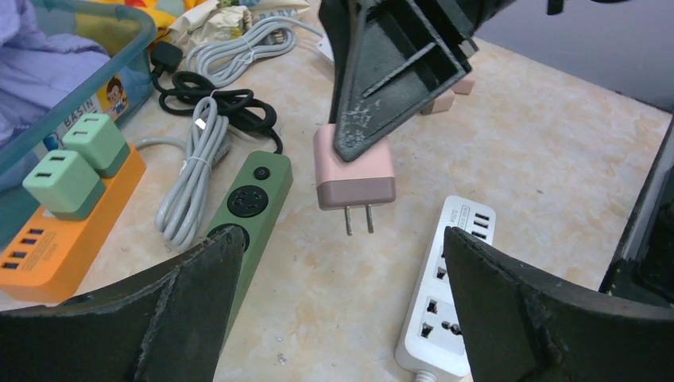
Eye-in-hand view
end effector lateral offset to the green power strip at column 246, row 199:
Left 0.087 m
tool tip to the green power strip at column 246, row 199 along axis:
0.114 m
